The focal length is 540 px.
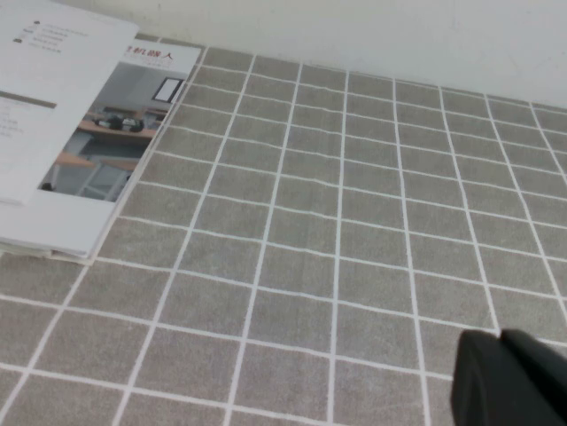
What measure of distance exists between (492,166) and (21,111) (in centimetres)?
38.1

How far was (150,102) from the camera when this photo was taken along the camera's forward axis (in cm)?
44.4

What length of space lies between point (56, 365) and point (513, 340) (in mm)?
233

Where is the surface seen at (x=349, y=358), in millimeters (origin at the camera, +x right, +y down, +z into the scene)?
(38, 76, 305)

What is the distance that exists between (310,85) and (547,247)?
259 mm

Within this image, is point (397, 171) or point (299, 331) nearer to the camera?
point (299, 331)

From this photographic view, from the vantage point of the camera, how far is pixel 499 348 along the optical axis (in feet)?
0.34

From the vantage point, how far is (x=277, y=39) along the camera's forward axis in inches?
21.84

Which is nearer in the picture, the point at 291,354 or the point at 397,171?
the point at 291,354

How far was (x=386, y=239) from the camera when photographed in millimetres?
382

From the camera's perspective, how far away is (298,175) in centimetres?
42.0

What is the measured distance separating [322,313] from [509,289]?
13.6cm

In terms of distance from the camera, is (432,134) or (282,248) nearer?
(282,248)

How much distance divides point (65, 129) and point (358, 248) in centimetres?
22.6

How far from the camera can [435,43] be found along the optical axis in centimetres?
54.6

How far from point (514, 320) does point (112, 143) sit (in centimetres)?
30.3

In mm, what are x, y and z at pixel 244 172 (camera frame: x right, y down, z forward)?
(-29, -40, 411)

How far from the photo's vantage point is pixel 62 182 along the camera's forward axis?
1.171 feet

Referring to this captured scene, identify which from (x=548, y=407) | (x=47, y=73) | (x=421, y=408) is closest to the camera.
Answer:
(x=548, y=407)

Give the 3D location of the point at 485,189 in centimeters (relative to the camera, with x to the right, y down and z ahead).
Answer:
(16.7, -2.9, 44.5)

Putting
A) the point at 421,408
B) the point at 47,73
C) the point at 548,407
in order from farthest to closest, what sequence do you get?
the point at 47,73 → the point at 421,408 → the point at 548,407

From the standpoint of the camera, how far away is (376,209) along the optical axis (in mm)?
404

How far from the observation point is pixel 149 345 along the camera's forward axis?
0.951 ft
